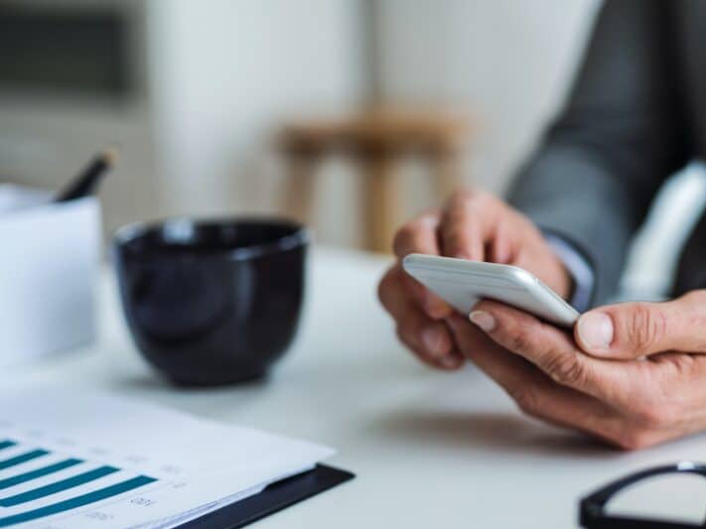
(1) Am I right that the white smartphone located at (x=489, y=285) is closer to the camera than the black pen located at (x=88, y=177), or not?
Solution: Yes.
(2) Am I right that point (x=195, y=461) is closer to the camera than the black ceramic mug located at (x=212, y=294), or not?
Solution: Yes.
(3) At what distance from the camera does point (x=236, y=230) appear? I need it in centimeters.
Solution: I'd estimate 87.4 centimeters.
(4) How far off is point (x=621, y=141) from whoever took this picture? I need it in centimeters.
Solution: Depth: 108.8 centimeters.
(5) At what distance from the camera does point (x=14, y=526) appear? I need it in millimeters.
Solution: 609 millimeters or so.
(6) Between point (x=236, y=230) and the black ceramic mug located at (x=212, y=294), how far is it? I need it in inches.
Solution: Looks like 3.7 inches.
